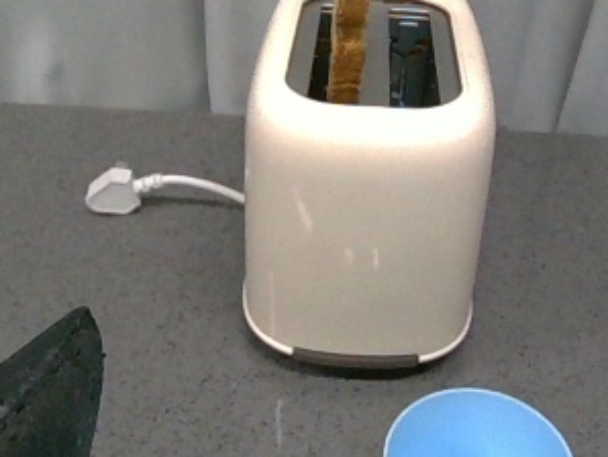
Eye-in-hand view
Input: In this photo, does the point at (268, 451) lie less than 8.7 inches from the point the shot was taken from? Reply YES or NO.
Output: NO.
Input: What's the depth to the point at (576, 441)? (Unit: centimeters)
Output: I'd say 44 centimeters.
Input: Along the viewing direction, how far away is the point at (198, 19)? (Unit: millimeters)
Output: Its depth is about 689 millimeters.
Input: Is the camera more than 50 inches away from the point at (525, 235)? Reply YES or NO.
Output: NO.
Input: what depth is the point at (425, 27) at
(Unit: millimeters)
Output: The depth is 496 millimeters.
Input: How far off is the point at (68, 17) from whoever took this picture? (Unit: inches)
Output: I'd say 27 inches.
